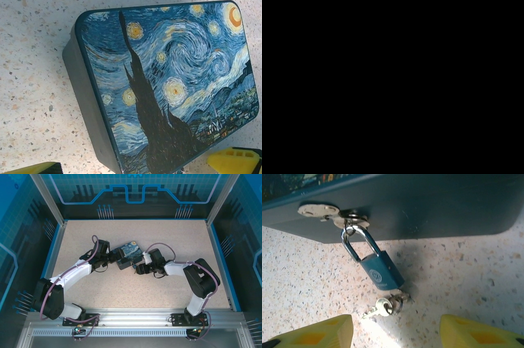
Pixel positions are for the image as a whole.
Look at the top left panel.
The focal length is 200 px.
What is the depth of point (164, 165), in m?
0.152
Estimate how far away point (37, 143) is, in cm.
17.0
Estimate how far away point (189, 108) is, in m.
0.167
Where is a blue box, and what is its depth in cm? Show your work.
Location: (172, 80)
Endpoints: (146, 7), (179, 168)
Size in pixels = sqrt((179 - 146)^2 + (168 - 7)^2) = 164 px
Actual size ≈ 12.8 cm
Distance from the camera = focal length * actual size / size in pixels = 200 * 12.8 / 164 = 15.6 cm
